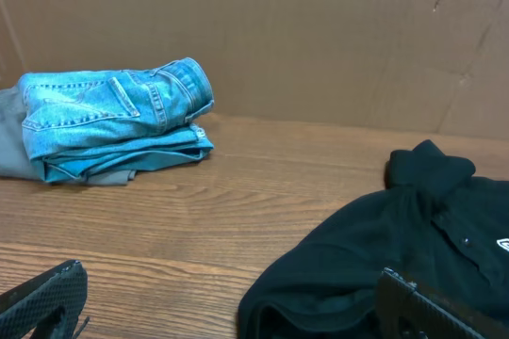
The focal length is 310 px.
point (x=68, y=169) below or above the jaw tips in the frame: Above.
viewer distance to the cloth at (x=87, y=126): 364 millimetres.
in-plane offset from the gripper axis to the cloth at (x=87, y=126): Left: 176 millimetres / down: 41 millimetres.
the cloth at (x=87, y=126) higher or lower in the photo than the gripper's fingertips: Higher.
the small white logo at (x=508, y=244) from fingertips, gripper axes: Right: 303 millimetres / down: 148 millimetres / forward: 194 millimetres.
